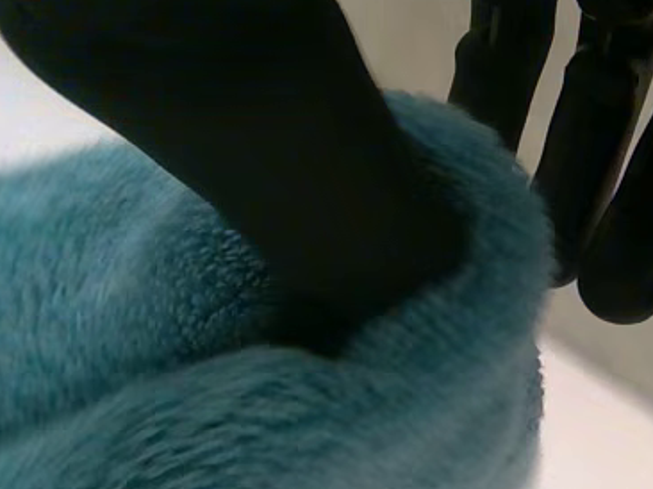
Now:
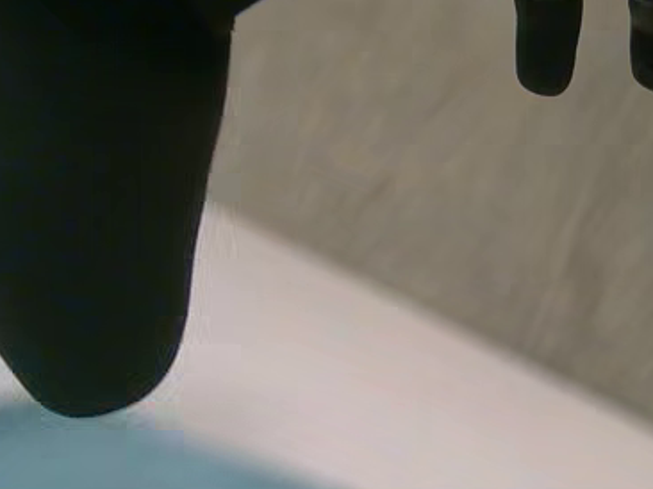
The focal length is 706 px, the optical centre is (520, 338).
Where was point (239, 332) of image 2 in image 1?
out of view
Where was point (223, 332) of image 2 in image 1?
out of view
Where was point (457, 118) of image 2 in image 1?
out of view
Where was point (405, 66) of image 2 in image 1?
out of view
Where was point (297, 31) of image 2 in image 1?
out of view
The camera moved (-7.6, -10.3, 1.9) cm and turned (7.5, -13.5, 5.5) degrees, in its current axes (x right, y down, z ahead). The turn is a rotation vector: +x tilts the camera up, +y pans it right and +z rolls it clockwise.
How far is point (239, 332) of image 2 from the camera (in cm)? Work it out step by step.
Match in image 1: out of view, so can't triangulate
Depth: about 57.5 cm
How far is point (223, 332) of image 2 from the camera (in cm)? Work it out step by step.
Match in image 1: out of view, so can't triangulate
Depth: about 56.9 cm
